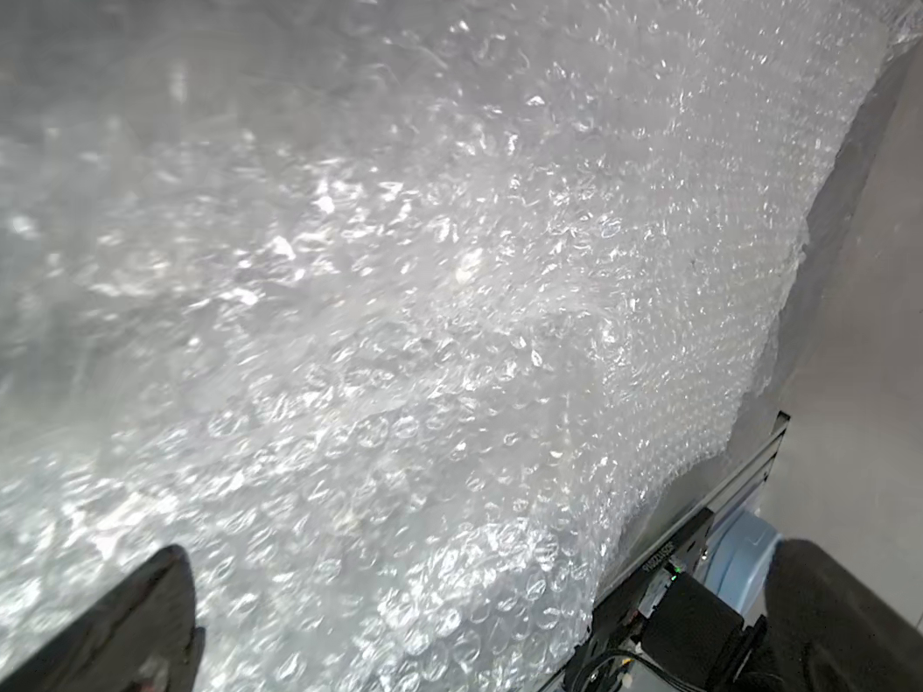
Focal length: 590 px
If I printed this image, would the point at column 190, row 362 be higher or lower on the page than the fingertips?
Higher
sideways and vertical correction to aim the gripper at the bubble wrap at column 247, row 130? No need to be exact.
Left: 45 millimeters / up: 58 millimeters
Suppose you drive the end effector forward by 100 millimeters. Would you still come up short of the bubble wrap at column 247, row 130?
No
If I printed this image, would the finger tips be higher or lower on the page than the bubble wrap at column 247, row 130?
Lower
